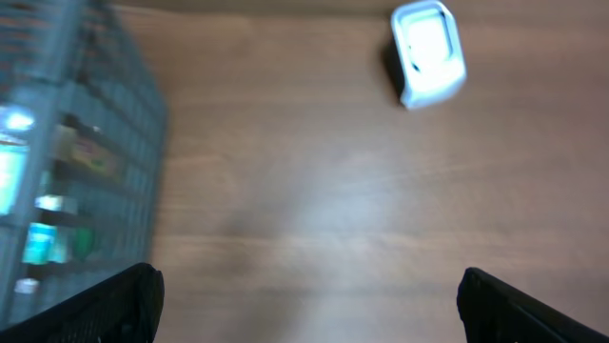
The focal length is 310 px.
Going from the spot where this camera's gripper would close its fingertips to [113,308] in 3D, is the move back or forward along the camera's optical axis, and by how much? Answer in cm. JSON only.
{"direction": "back", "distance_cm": 2.0}

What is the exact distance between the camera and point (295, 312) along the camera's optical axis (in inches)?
16.59

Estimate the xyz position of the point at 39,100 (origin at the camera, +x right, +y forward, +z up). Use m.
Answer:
(-0.180, 0.207, 0.048)

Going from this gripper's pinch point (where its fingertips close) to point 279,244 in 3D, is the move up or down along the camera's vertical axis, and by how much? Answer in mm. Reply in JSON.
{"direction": "down", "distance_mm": 69}

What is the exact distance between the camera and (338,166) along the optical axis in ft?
1.547

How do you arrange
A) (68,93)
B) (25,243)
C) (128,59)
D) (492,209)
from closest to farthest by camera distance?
(25,243)
(68,93)
(128,59)
(492,209)

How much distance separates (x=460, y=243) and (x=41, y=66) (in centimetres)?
50.9

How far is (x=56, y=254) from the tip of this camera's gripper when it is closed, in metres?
0.223

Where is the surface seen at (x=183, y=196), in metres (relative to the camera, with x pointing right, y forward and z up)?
(-0.178, 0.449, -0.036)

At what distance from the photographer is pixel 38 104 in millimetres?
206

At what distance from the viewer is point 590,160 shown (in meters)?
0.494

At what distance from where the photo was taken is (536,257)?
45.4 centimetres

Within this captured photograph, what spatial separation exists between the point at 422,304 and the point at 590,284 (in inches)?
9.99

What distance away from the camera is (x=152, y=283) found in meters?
0.094

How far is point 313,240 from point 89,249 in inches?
10.56

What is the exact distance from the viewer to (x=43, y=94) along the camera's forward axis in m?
0.209

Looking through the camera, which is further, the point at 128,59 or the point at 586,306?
the point at 586,306

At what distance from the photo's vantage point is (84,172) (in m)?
0.257

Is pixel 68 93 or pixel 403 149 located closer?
pixel 68 93

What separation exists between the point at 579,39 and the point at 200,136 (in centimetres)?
67.7

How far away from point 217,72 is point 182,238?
0.263 m

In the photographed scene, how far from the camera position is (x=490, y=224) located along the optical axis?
46.2 centimetres

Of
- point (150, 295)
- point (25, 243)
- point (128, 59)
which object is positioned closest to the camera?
point (150, 295)

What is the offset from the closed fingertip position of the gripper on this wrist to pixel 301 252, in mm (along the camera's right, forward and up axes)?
(-5, 345, -81)

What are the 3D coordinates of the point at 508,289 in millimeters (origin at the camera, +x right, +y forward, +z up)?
(51, 77, -29)

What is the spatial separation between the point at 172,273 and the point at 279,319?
0.522 feet

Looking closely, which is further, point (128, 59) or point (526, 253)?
point (526, 253)
